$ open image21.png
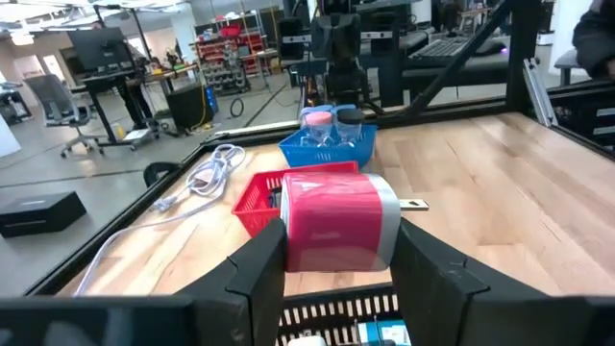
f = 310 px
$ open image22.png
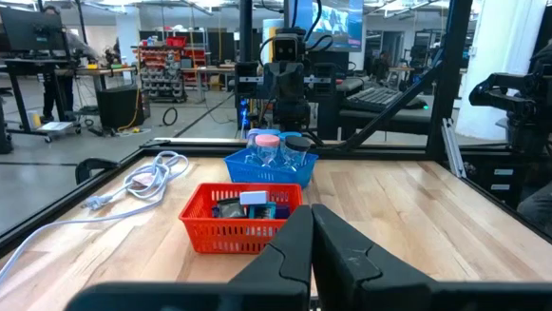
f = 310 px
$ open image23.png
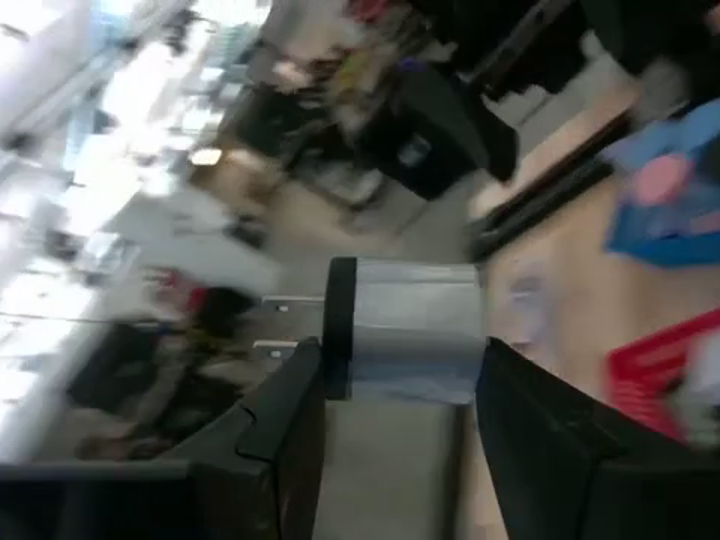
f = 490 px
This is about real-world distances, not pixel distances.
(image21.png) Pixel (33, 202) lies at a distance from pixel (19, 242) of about 0.37 metres.
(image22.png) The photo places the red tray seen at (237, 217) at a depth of 0.40 metres.
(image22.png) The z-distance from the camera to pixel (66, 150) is 3.54 metres.
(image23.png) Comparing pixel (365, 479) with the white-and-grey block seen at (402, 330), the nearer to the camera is the white-and-grey block seen at (402, 330).
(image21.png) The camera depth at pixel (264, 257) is 0.07 metres.
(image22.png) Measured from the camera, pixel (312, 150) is 0.77 metres away.
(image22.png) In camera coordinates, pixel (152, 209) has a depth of 0.51 metres.
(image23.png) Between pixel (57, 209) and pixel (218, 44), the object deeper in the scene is pixel (218, 44).
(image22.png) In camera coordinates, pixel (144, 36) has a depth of 4.79 metres.
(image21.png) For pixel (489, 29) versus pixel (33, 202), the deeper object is pixel (33, 202).
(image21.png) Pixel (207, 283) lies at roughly 0.06 metres from the camera.
